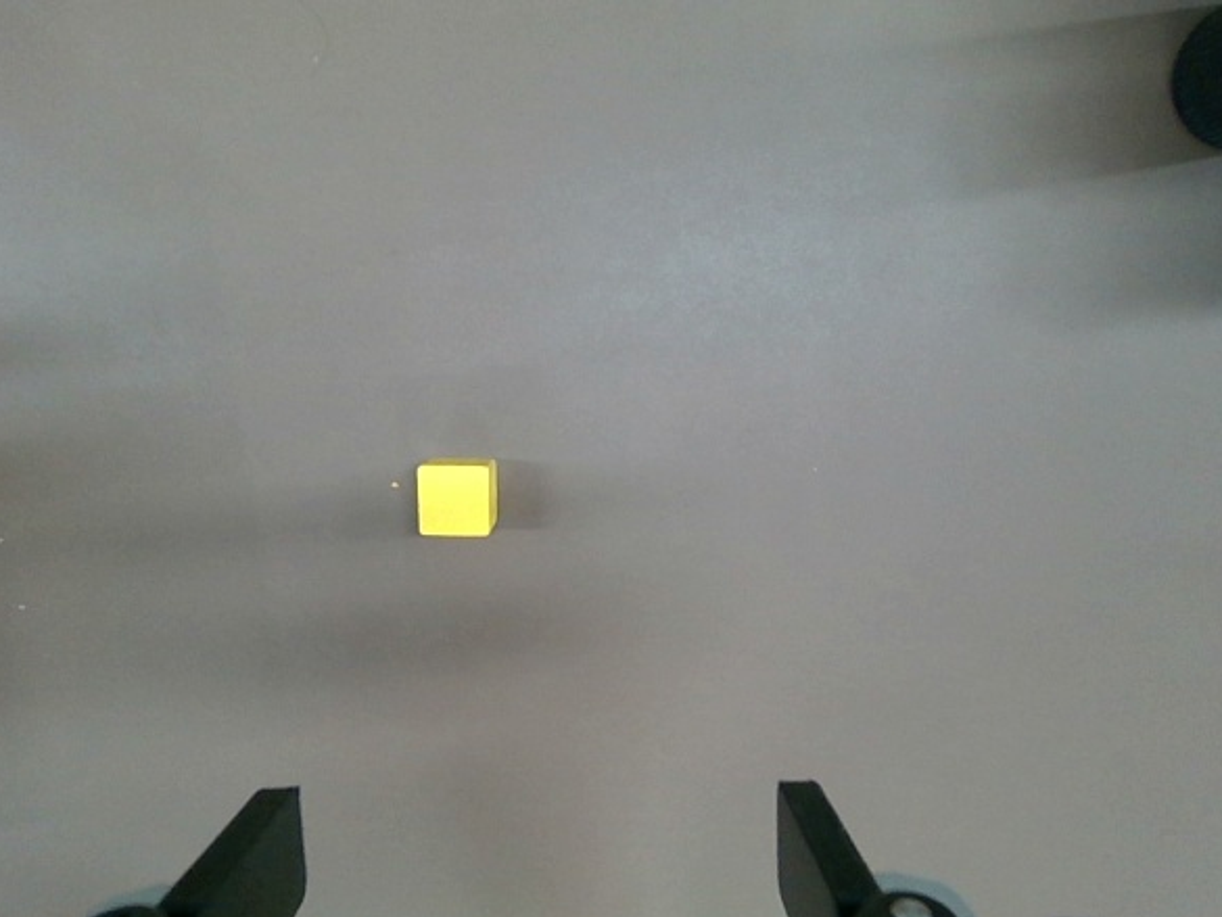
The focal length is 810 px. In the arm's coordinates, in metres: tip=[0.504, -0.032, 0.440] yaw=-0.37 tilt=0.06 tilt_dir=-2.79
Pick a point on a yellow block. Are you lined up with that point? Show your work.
Yellow block: pixel (456, 489)
Where the gripper would land: (602, 492)
Offset right in the image ≈ -0.098 m
Offset up in the image ≈ 0.009 m
Image right, in the arm's axes = (cos(yaw), sin(yaw)) = (cos(-0.37), sin(-0.37)) = (0.932, -0.362)
Image up, in the arm's axes = (-sin(yaw), cos(yaw)) = (0.362, 0.932)
Move = offset right × image right + offset up × image up = -0.098 × (0.932, -0.362) + 0.009 × (0.362, 0.932) = (-0.088, 0.044) m
New position = tip + move = (0.504, -0.032) + (-0.088, 0.044) = (0.416, 0.012) m
Distance to move = √((-0.088)² + 0.044²) = 0.098 m
Lined up (within 0.02 m)? 0.098 ≥ 0.02, so no
